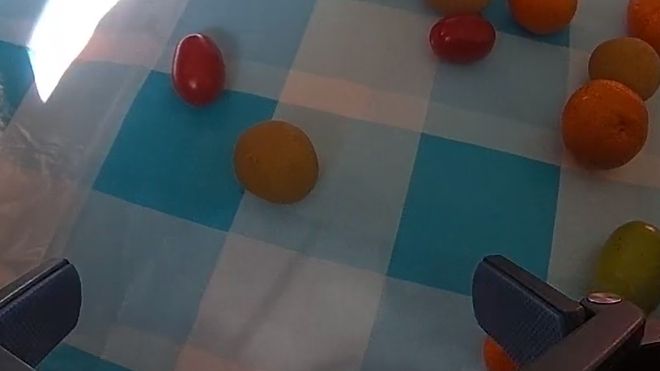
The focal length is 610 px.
Would a gripper moving from the yellowish fruit located at (274, 162) to the green fruit located at (636, 265) need to go rightward in the frame?
yes
Hooking the green fruit located at (636, 265) and towing it rightward across the picture would take it which way, away from the centre or toward the centre?
away from the centre
